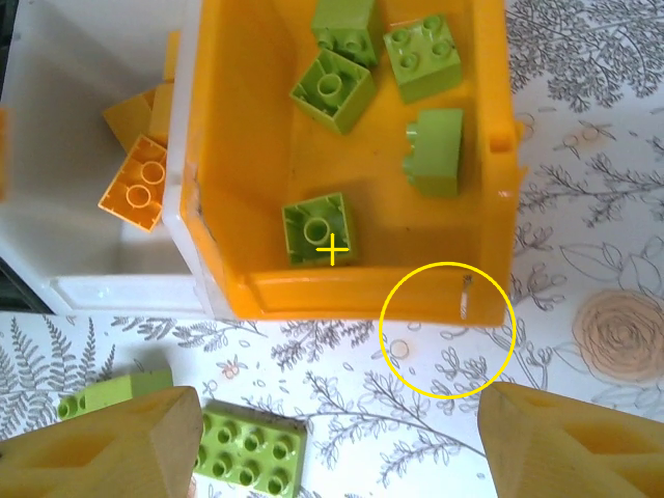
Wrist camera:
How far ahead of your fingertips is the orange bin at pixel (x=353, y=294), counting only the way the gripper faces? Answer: 7.5 cm
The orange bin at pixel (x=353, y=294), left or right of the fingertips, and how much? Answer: right by 0.7 cm
